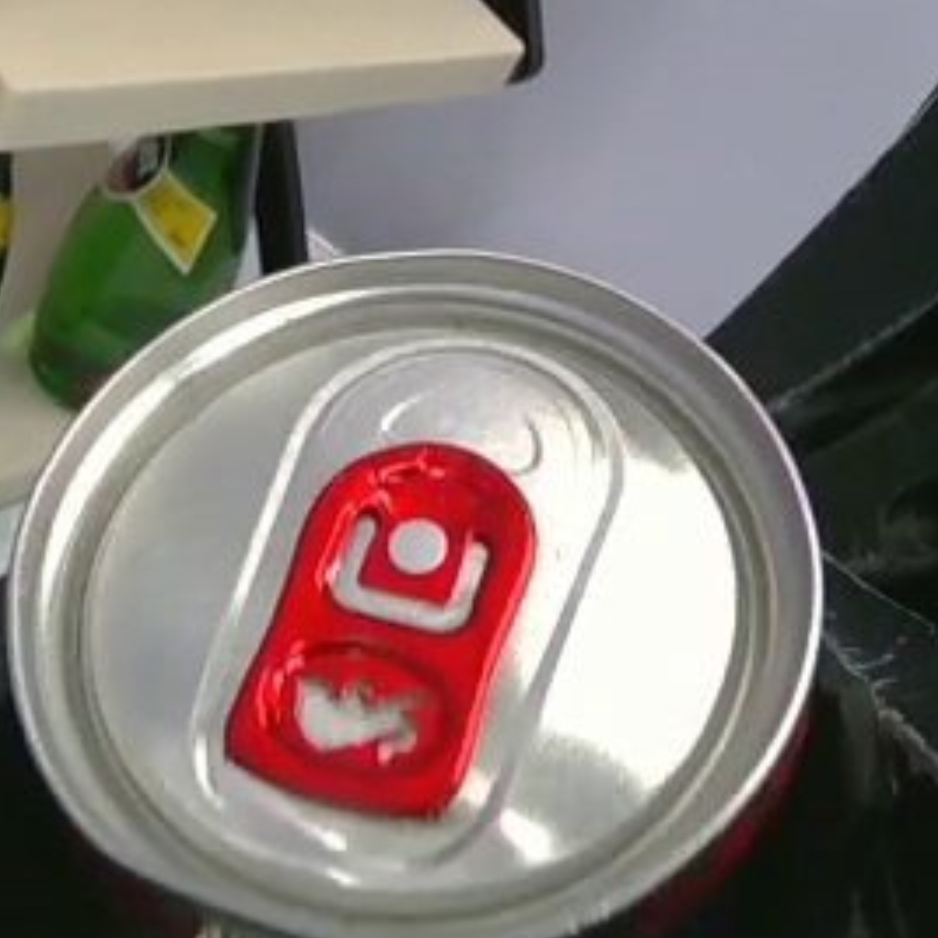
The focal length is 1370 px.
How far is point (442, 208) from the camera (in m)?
0.807
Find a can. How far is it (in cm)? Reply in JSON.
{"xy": [418, 568], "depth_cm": 8.9}
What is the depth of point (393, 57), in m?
0.473
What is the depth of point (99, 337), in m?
0.529
